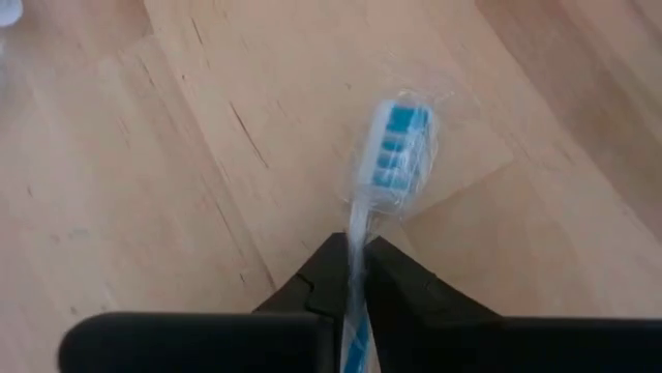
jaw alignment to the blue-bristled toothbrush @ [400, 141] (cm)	1.1 to the right / 3.4 up
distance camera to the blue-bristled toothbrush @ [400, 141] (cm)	10.0
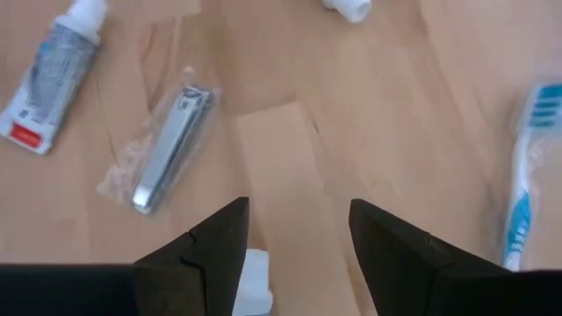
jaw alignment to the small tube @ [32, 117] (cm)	15.8 to the left / 2.1 up
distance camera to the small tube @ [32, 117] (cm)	16.8
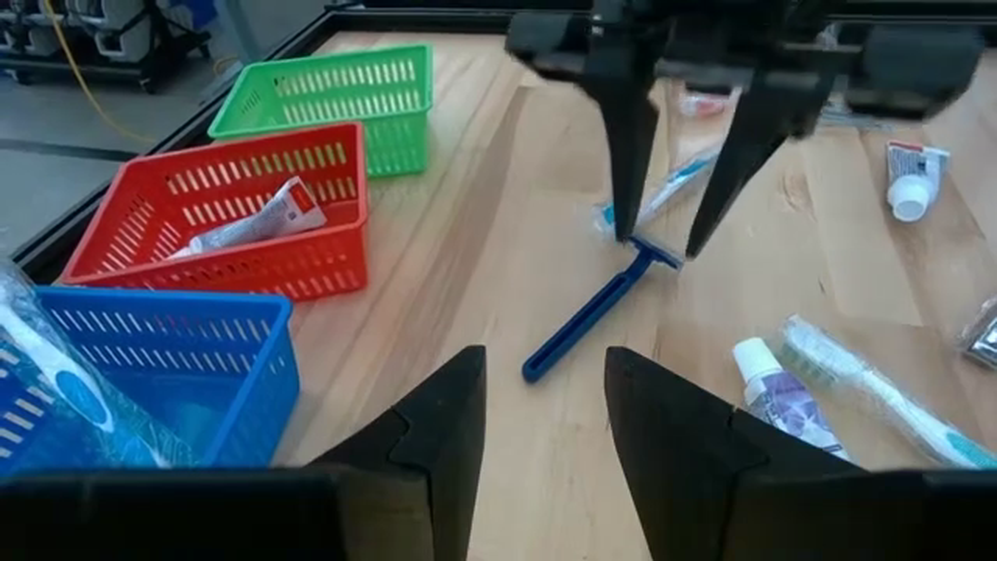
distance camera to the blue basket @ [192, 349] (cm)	25.5
